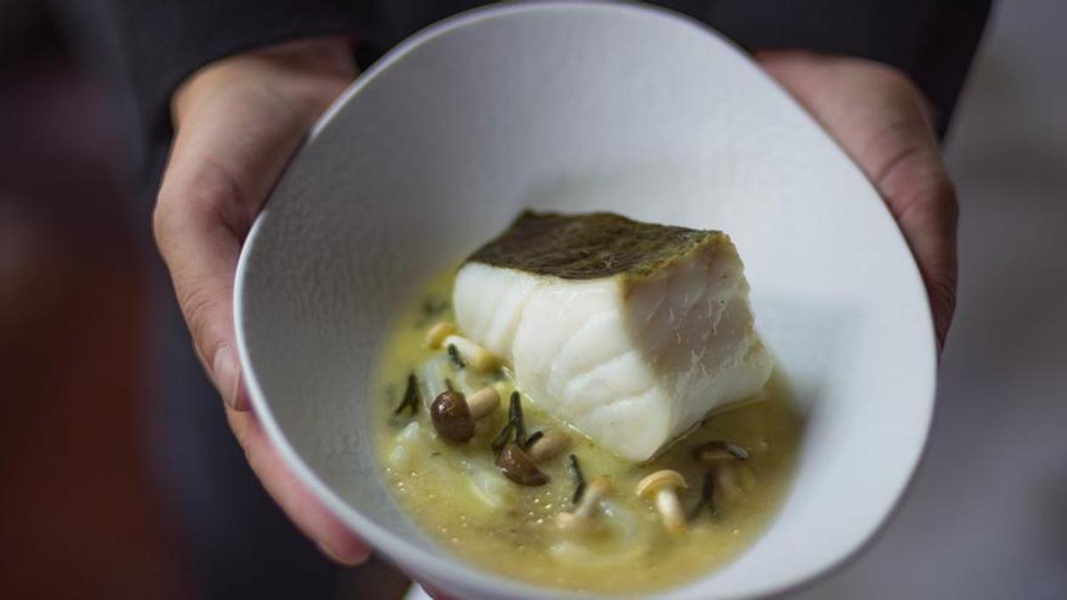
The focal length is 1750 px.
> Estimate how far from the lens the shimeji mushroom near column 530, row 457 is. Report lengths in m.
roughly 0.443 meters
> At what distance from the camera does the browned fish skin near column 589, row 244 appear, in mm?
roughly 477 millimeters
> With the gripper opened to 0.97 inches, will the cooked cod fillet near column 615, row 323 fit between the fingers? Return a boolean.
false
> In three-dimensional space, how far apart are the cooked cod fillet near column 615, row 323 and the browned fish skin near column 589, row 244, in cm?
roughly 4.9 centimeters
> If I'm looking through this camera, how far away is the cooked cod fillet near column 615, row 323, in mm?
roughly 433 millimeters
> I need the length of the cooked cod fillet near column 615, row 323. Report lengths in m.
roughly 0.084 meters
